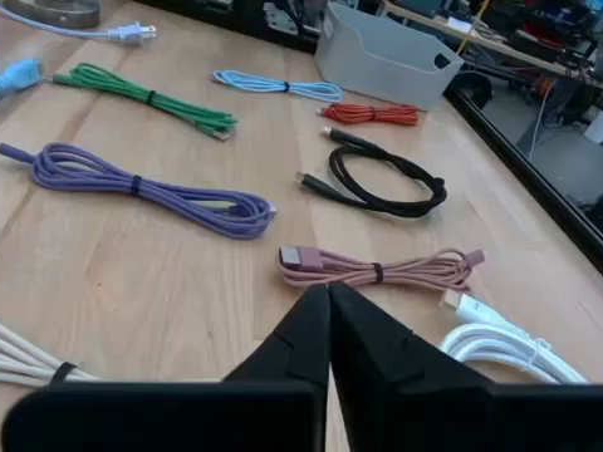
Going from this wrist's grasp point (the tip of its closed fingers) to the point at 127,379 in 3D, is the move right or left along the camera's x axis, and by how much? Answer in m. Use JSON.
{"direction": "left", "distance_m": 0.086}

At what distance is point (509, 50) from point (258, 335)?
2.569 metres

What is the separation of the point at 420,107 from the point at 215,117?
13.71 inches

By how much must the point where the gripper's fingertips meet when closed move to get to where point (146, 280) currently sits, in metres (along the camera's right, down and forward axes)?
(-0.095, 0.012, 0.118)

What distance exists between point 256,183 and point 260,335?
14.7 cm

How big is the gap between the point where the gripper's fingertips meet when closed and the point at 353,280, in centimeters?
16.7

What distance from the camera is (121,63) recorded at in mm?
426

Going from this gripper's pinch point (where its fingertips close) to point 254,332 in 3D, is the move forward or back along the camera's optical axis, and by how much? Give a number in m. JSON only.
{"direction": "forward", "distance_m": 0.116}

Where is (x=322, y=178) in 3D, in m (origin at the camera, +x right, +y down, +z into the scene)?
(0.019, -0.043, 0.377)

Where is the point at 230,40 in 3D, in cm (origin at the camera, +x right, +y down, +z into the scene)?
(-10.6, -27.5, 60.0)

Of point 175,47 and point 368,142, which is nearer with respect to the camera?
point 368,142

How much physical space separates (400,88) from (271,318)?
17.83 inches

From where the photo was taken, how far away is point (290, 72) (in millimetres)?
576

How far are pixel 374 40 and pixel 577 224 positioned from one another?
1.246ft

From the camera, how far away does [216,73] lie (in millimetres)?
467

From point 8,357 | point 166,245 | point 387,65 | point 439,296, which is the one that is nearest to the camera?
point 8,357

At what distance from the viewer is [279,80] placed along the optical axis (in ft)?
1.657

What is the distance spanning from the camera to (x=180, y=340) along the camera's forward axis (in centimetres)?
20.6

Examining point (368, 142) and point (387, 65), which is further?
point (387, 65)

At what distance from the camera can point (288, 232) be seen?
0.989 ft

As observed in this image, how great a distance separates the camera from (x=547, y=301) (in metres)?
0.342

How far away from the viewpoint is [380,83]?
0.575 metres

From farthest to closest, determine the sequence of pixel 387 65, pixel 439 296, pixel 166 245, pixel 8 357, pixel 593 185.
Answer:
1. pixel 593 185
2. pixel 387 65
3. pixel 439 296
4. pixel 166 245
5. pixel 8 357

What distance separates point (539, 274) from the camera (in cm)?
37.2

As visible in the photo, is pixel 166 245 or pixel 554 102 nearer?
pixel 166 245

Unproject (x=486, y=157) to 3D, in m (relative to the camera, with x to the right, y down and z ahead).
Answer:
(0.252, -0.093, 0.564)

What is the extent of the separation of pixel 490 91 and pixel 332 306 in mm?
802
